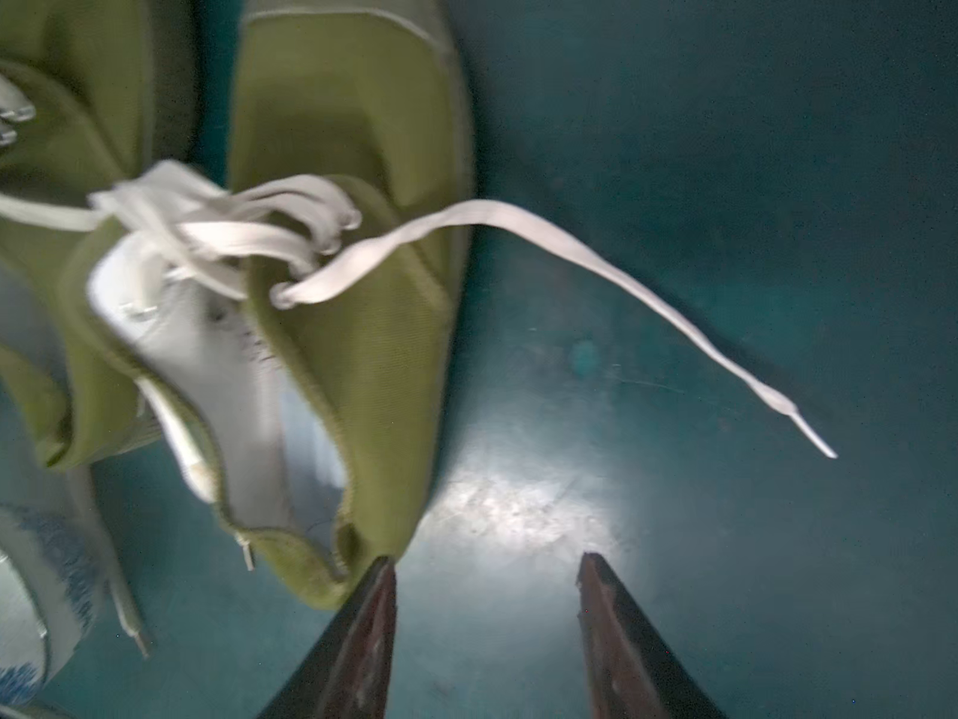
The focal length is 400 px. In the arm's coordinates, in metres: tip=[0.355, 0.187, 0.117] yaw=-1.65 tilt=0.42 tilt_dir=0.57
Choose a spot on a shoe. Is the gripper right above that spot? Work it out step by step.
Shoe: at (42, 118)
Spot straight below the gripper: (541, 436)
Offset right in the image ≈ -0.202 m
Offset up in the image ≈ 0.130 m
Image right, in the arm's axes = (cos(yaw), sin(yaw)) = (cos(-1.65), sin(-1.65)) = (-0.079, -0.997)
Image up, in the arm's axes = (-sin(yaw), cos(yaw)) = (0.997, -0.079)
Move = offset right × image right + offset up × image up = -0.202 × (-0.079, -0.997) + 0.130 × (0.997, -0.079) = (0.146, 0.191) m
New position = tip + move = (0.355, 0.187) + (0.146, 0.191) = (0.501, 0.378) m
Distance to move = √(0.146² + 0.191²) = 0.240 m
Lined up (within 0.02 m)? 0.240 ≥ 0.02, so no
